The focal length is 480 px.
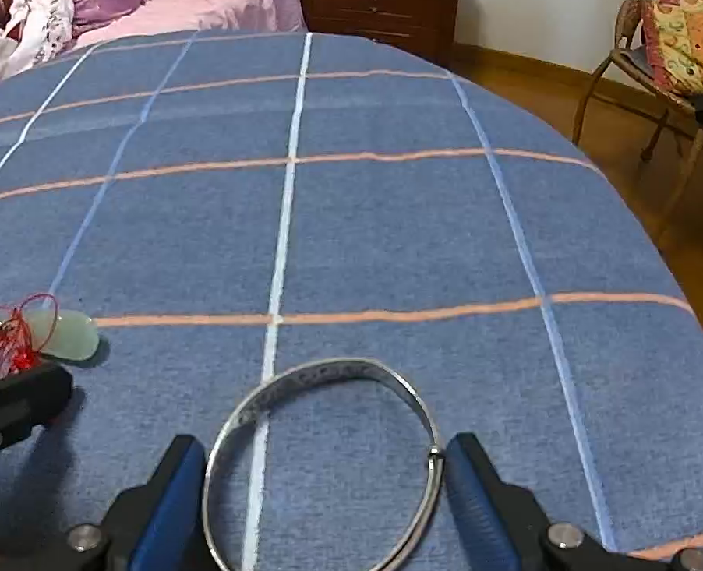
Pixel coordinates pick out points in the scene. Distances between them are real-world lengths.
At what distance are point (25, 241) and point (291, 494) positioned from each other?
17.0cm

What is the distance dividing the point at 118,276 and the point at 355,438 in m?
0.111

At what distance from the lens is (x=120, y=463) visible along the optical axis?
119 mm

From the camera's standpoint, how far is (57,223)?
190mm

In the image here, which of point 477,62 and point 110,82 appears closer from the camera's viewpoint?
point 110,82

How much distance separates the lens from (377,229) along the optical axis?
0.183 m

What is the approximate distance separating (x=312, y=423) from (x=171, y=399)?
0.144 feet

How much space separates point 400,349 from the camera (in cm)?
14.6

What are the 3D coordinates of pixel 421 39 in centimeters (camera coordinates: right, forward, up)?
(24.0, 142.5, 81.6)

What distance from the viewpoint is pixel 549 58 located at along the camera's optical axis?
5.645 feet

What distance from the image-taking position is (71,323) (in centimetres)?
14.3

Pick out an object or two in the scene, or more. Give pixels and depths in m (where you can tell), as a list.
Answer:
- round table (371, 225): 0.185 m
- silver bangle (326, 482)

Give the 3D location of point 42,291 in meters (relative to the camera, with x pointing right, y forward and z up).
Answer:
(-0.123, 0.163, 0.000)

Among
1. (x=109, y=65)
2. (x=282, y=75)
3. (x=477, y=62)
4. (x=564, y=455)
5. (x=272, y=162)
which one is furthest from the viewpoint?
(x=477, y=62)

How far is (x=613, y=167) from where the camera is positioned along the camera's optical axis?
4.423 ft

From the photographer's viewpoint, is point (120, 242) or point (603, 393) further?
point (120, 242)

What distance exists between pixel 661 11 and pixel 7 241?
142.6cm

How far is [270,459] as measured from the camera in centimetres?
12.2
